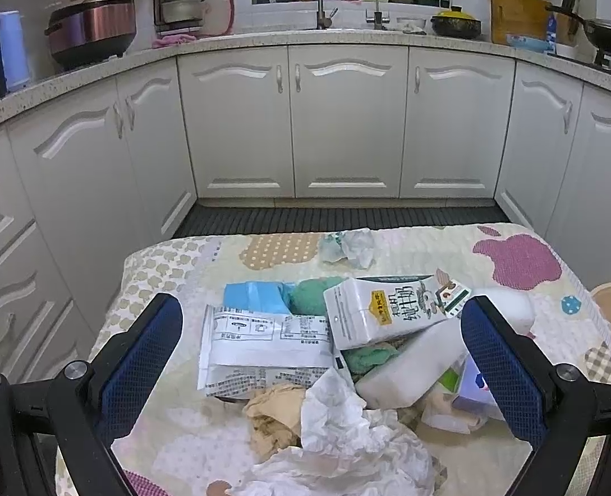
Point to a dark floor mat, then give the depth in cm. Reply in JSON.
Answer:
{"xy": [344, 219], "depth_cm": 146.3}

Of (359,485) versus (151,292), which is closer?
(359,485)

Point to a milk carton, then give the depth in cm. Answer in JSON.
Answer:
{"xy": [383, 309], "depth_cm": 25.5}

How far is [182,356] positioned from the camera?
1.056 feet

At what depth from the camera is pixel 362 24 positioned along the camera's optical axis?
1.405m

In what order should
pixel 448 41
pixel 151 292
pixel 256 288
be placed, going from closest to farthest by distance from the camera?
pixel 256 288 < pixel 151 292 < pixel 448 41

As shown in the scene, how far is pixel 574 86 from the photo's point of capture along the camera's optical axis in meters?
0.733

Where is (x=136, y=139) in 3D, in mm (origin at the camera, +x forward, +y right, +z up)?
(976, -547, 333)

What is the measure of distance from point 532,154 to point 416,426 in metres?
1.217

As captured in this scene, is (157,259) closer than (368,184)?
Yes

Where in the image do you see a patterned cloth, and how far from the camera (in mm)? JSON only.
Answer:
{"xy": [170, 267], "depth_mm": 437}

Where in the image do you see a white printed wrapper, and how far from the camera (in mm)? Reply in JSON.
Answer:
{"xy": [265, 345], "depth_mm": 259}

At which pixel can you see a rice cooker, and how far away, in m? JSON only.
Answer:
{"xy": [91, 28], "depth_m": 0.776}

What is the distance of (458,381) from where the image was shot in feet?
0.826

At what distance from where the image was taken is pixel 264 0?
1479 millimetres

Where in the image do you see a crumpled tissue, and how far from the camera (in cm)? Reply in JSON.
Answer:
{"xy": [349, 247], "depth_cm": 40.6}

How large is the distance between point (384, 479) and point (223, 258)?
331mm

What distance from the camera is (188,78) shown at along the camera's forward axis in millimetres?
1216

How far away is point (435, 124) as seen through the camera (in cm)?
127.1

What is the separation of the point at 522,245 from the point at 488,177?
1138mm

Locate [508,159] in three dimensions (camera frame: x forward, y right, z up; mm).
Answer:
(1262, 870, 360)

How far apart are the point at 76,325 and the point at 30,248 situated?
0.803 feet

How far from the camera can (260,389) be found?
0.869 feet
